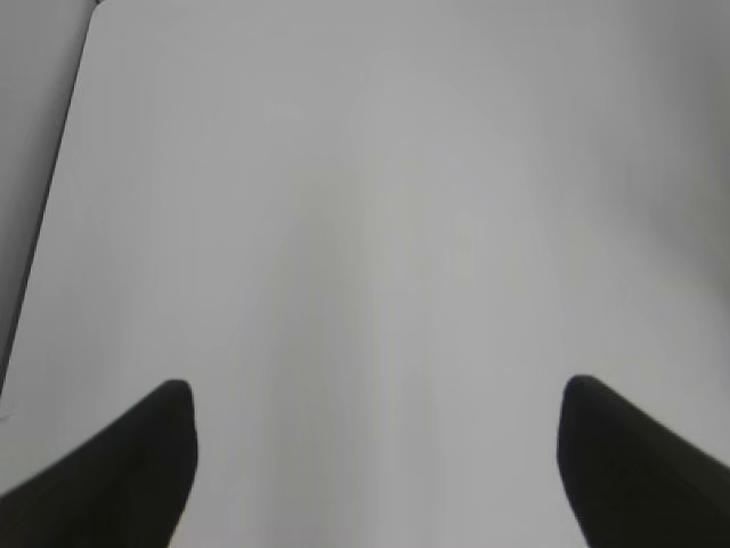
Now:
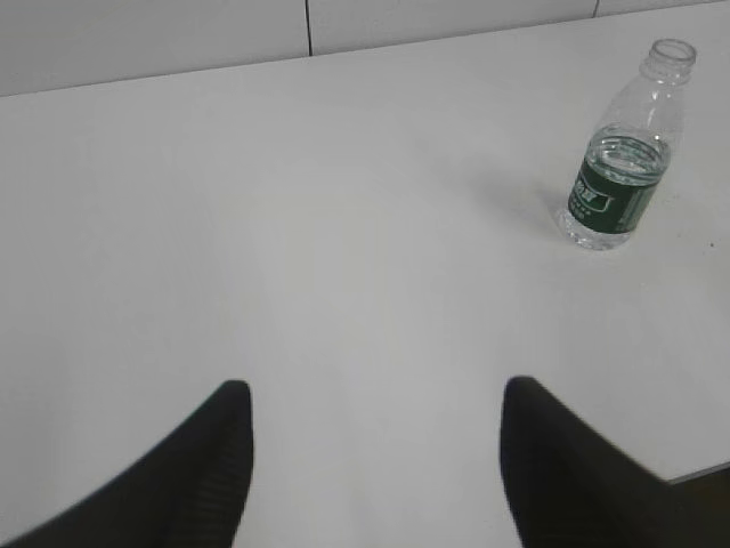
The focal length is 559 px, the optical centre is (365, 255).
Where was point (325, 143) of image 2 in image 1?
[479, 117]
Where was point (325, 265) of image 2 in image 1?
[455, 298]
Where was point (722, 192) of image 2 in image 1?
out of view
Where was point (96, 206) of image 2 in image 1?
[224, 170]
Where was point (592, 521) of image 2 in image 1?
on the gripper
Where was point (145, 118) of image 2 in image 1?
[279, 47]
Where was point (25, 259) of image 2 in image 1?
[155, 229]
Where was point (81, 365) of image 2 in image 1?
[205, 371]
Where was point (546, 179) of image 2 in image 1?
out of view
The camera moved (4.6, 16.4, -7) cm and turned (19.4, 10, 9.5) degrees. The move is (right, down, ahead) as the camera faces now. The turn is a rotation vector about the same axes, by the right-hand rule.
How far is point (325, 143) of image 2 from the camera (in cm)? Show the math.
Same point in image 1: (479, 117)
Lens distortion: small
Without the rotation = (479, 117) rotated by (-19.4, -10, -9.5) degrees = (370, 301)
Parallax in y = 301 − 143 = 158 px
Pixels from centre = 301 − 255 = 46 px
Depth = (focal length × move down − pixels from centre × move ahead) / parallax = (559 × 16.4 − 46 × (-7)) / 158 = (9167.6 − (-322)) / 158 = 9489.6 / 158 = 60.1 cm
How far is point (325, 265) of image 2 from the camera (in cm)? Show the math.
Same point in image 1: (455, 298)
Lens distortion: small
Without the rotation = (455, 298) rotated by (-19.4, -10, -9.5) degrees = (382, 490)
Parallax in y = 490 − 265 = 225 px
Pixels from centre = 490 − 255 = 235 px
Depth = (focal length × move down − pixels from centre × move ahead) / parallax = (559 × 16.4 − 235 × (-7)) / 225 = (9167.6 − (-1645)) / 225 = 10812.6 / 225 = 48.1 cm
